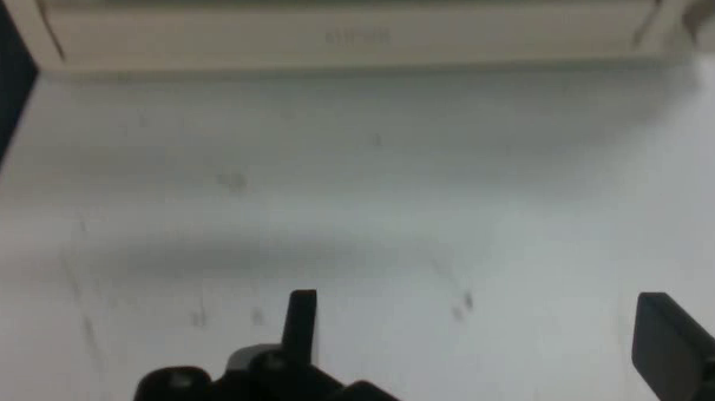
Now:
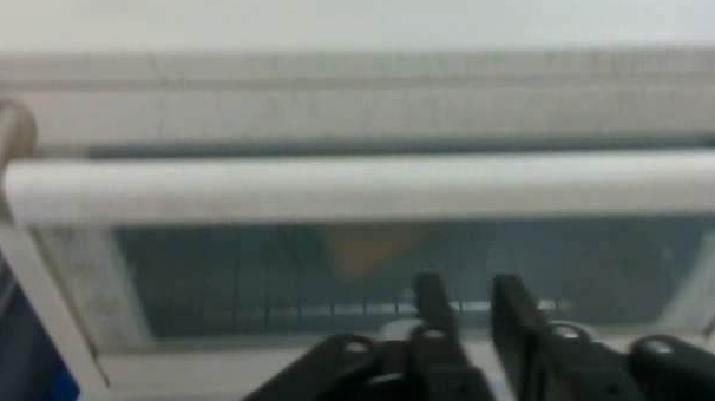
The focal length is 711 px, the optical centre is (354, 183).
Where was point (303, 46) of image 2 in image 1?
out of view
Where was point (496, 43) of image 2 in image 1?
out of view
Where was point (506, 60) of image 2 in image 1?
out of view
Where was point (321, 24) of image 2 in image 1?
out of view
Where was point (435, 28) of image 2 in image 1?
out of view
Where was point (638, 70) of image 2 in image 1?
out of view
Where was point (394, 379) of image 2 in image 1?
moved
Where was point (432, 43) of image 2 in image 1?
out of view
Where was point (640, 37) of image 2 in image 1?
out of view
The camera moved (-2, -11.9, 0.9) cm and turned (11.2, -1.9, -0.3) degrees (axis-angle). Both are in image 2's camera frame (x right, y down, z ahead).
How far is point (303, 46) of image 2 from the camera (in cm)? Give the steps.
Same point in image 1: out of view, so can't triangulate
Depth ≈ 29.0 cm
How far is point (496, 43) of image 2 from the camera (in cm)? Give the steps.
Same point in image 1: out of view, so can't triangulate
Depth ≈ 29.5 cm
